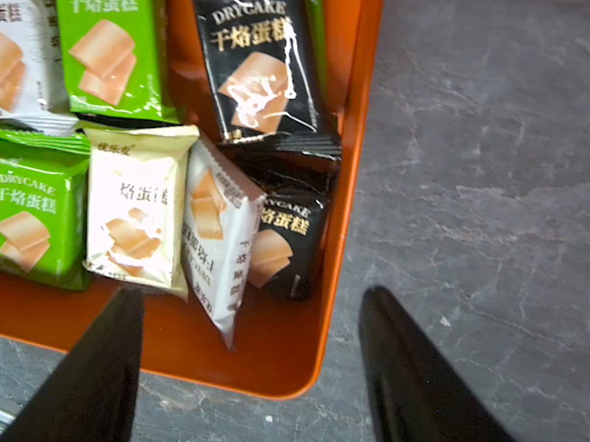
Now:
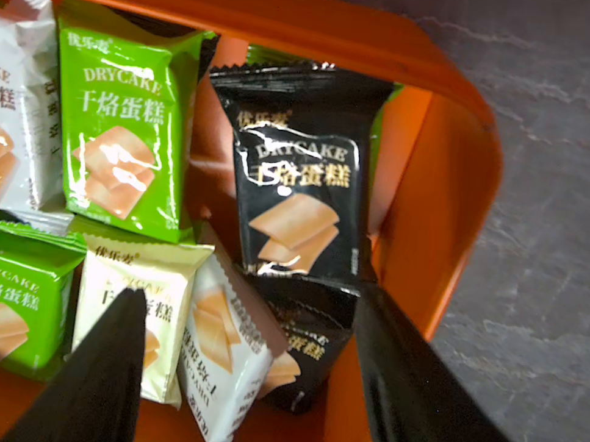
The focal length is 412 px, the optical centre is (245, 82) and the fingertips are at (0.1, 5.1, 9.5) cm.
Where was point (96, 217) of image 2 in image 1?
[94, 111]
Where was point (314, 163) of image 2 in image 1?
[261, 21]
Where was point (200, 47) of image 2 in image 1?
out of view
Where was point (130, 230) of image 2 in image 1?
[123, 116]
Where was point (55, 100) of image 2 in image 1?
[53, 13]
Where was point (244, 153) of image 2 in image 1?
[203, 22]
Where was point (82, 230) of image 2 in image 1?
[84, 128]
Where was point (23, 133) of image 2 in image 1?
[29, 40]
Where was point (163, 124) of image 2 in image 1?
[137, 10]
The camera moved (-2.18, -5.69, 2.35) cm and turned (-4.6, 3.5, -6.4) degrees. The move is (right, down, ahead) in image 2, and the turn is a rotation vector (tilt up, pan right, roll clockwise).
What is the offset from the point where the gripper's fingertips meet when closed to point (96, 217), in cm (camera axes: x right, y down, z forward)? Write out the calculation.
In image 1: (94, 111)
Lens distortion: small
With the camera's turn undone = (94, 111) rotated by (4.6, -3.5, 6.4) degrees = (64, 59)
Shift in y = 59 - 217 = -158 px
Pixels from centre = 59 - 82 = -23 px
Depth = (focal length * move down - pixels from centre * move ahead) / shift = (412 * (-5.69) - (-23) * 2.35) / (-158) = (-2344.28 - (-54.05)) / (-158) = -2290.23 / (-158) = 14.5 cm
Right of the camera: about -5.3 cm
Down from the camera: about 4.4 cm
From the fingertips = (right, down, depth) - fingertips = (-5.3, 4.4, 14.5) - (0.1, 5.1, 9.5) = (-5.4, -0.7, 5.0) cm
Between the fingers? no
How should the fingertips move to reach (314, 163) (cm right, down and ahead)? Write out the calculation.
In image 1: (261, 21)
Lens distortion: small
With the camera's turn undone = (261, 21) rotated by (4.6, -3.5, 6.4) degrees = (245, -12)
Shift in y = -12 - 163 = -175 px
Pixels from centre = -12 - 82 = -94 px
Depth = (focal length * move down - pixels from centre * move ahead) / shift = (412 * (-5.69) - (-94) * 2.35) / (-175) = (-2344.28 - (-220.9)) / (-175) = -2123.38 / (-175) = 12.1 cm
Right of the camera: about 2.0 cm
Down from the camera: about 2.2 cm
From the fingertips = (right, down, depth) - fingertips = (2.0, 2.2, 12.1) - (0.1, 5.1, 9.5) = (1.9, -2.9, 2.6) cm
Between the fingers? no
